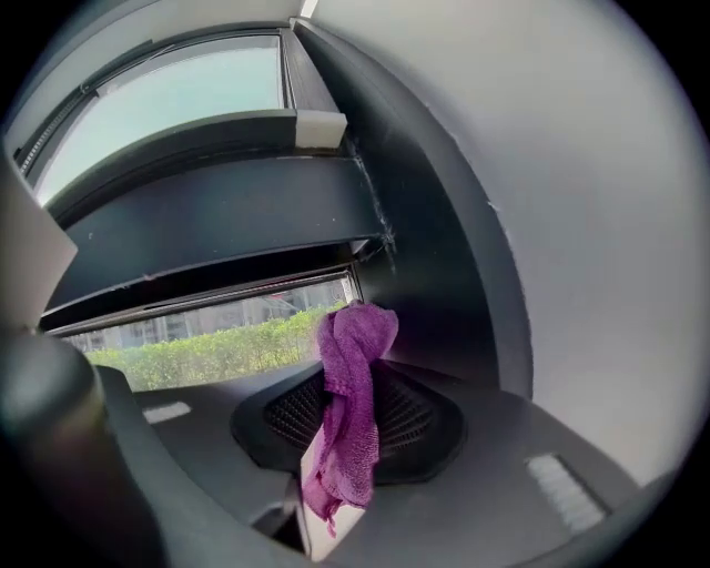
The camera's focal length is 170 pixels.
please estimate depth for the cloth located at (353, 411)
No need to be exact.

8 cm

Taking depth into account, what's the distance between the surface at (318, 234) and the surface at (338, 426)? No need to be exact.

11 cm

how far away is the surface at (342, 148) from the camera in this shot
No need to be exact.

10 cm

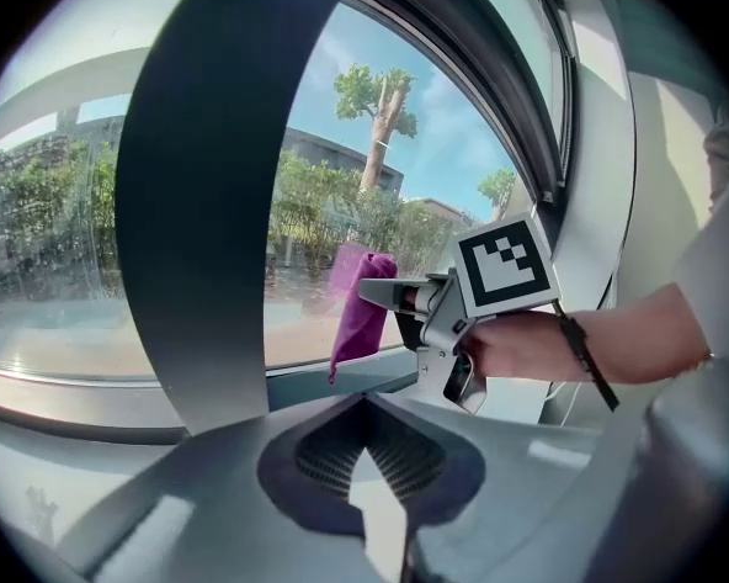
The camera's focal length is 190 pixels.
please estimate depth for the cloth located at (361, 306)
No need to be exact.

22 cm

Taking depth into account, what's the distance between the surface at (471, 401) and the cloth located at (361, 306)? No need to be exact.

15 cm

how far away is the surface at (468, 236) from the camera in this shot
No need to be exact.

12 cm

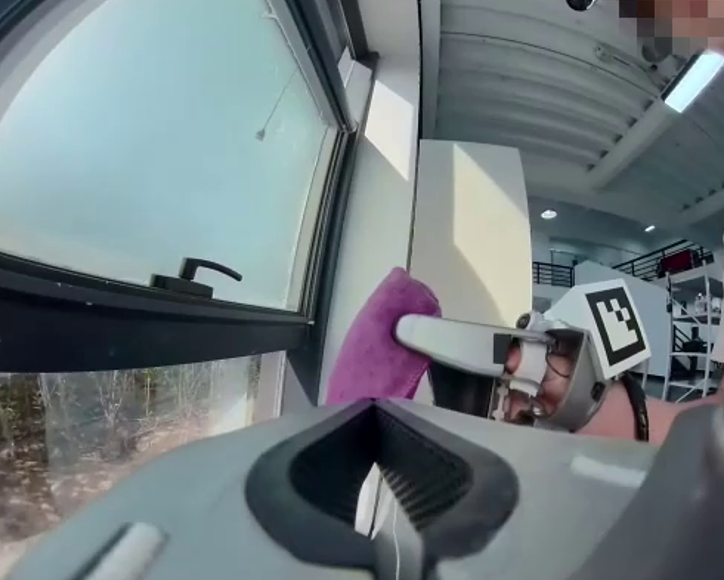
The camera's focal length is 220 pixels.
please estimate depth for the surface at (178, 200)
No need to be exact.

29 cm

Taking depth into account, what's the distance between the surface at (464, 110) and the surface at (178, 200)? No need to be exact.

220 cm

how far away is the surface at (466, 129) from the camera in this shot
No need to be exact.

170 cm

